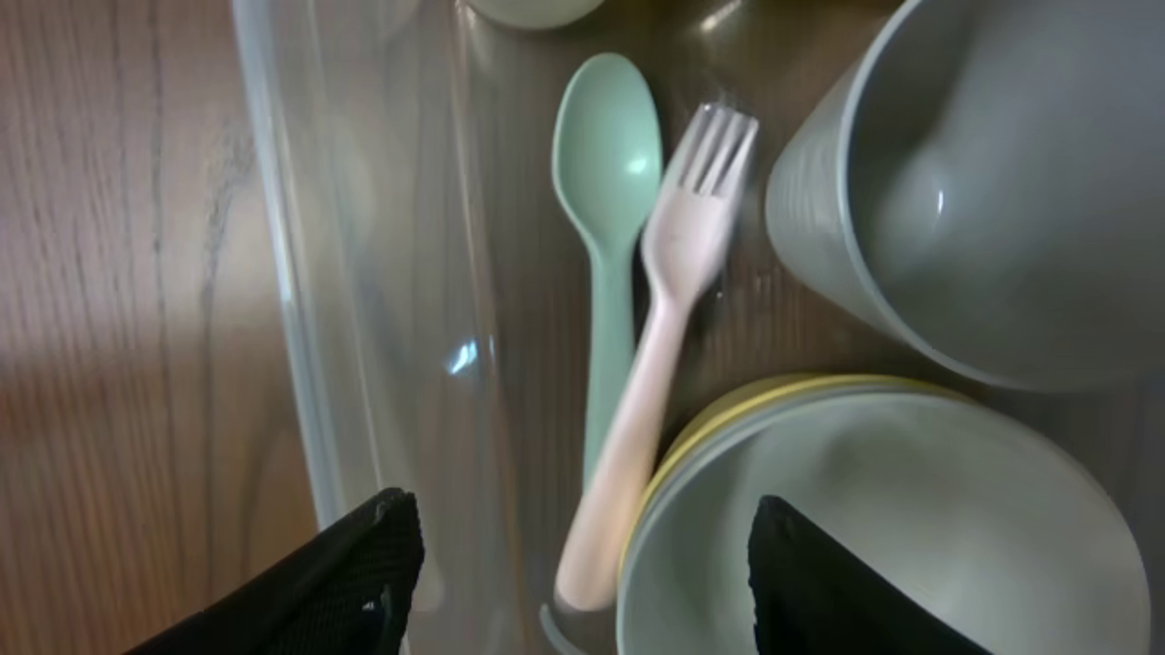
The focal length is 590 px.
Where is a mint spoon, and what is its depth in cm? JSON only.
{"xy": [608, 151], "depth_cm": 18.2}
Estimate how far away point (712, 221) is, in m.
0.176
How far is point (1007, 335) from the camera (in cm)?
12.5
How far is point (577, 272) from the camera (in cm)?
19.4
